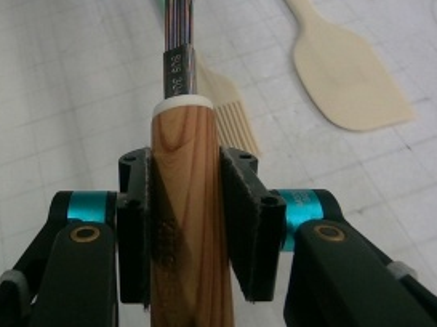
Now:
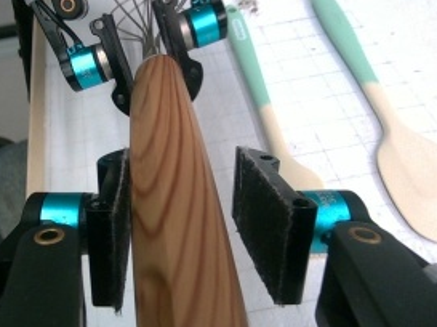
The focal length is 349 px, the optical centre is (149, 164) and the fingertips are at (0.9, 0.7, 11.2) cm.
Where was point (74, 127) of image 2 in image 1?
out of view
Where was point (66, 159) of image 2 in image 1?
out of view
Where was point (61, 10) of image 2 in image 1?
out of view
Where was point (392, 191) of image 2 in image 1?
[310, 87]
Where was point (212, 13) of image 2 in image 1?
out of view
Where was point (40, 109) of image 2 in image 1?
out of view
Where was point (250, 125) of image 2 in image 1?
[162, 41]
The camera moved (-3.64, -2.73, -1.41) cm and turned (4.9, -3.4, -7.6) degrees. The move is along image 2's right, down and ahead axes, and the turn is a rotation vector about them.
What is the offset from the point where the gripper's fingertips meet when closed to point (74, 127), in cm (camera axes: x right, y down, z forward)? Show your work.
Same point in image 1: out of view, so can't triangulate
Depth: about 23.8 cm
Right of the camera = (x - centre x) * depth / focal length = (74 - 149) * 23.8 / 349 = -5.1 cm
Down from the camera = (y - centre y) * depth / focal length = (127 - 164) * 23.8 / 349 = -2.5 cm
Offset = (right, down, depth) - fingertips = (-5.1, -2.5, 23.8) - (0.9, 0.7, 11.2) = (-6.0, -3.2, 12.6) cm
Is that point where the fingertips would close? no
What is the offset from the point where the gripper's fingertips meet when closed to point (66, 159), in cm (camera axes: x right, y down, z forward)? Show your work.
Same point in image 1: out of view, so can't triangulate
Depth: about 22.4 cm
Right of the camera = (x - centre x) * depth / focal length = (66 - 149) * 22.4 / 349 = -5.3 cm
Down from the camera = (y - centre y) * depth / focal length = (159 - 164) * 22.4 / 349 = -0.3 cm
Offset = (right, down, depth) - fingertips = (-5.3, -0.3, 22.4) - (0.9, 0.7, 11.2) = (-6.2, -1.0, 11.2) cm
Is that point where the fingertips would close? no
